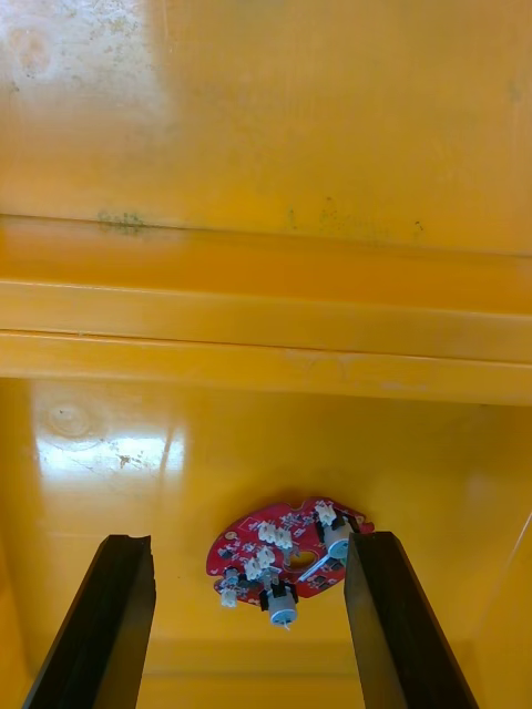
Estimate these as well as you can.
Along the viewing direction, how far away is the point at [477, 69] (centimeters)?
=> About 15.4 centimeters from the camera.
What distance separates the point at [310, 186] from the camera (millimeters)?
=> Roughly 169 millimeters.
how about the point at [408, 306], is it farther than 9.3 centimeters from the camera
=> yes
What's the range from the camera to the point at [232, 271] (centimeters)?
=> Somewhere near 13.7 centimeters.
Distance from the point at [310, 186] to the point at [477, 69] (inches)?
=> Close to 2.8 inches.
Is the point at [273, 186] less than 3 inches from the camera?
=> no
